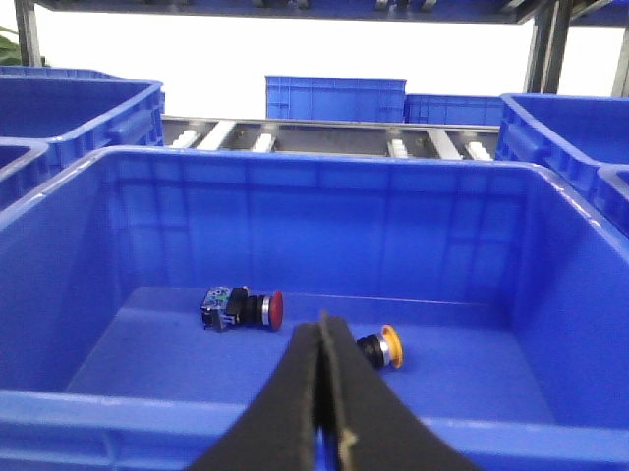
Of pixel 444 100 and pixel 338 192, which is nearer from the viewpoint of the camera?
pixel 338 192

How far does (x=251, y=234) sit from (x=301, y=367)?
1.367 feet

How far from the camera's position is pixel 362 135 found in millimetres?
1139

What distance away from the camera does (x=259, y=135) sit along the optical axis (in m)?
1.144

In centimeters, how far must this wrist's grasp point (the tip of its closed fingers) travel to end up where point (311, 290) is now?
41.4

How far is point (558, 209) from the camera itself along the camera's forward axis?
1.322 feet

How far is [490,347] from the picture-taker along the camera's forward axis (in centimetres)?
46.4

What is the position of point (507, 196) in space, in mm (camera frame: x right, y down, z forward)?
(189, -27, 469)

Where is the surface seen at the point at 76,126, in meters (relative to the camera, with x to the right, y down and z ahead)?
(-0.387, -0.162, 0.803)

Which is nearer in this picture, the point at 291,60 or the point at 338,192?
the point at 338,192

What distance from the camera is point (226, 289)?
488 mm

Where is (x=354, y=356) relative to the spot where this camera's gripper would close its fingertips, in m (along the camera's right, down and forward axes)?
(0.005, -0.006, -0.023)

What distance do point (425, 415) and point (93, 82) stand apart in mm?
691

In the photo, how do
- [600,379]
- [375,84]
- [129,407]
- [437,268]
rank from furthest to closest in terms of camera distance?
1. [375,84]
2. [437,268]
3. [600,379]
4. [129,407]

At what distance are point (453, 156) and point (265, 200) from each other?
59.4 centimetres

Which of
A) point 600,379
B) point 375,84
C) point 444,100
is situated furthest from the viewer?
point 444,100

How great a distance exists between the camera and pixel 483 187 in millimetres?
466

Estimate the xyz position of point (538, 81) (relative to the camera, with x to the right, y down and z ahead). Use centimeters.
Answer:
(87.1, -54.8, 187.8)

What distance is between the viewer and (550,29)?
1822 millimetres

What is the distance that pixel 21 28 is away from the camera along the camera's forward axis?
6.315ft

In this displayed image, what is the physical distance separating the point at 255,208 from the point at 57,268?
18.3 cm

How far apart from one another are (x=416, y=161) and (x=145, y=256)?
299 mm

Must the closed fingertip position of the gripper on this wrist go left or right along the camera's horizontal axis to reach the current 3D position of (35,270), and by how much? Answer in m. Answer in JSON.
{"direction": "left", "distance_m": 0.206}

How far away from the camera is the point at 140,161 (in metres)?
0.474

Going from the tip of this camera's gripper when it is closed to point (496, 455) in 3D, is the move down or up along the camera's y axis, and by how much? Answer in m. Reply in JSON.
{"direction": "down", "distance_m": 0.053}

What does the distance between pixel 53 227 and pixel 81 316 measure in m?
0.090

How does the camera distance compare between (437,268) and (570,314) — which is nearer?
(570,314)
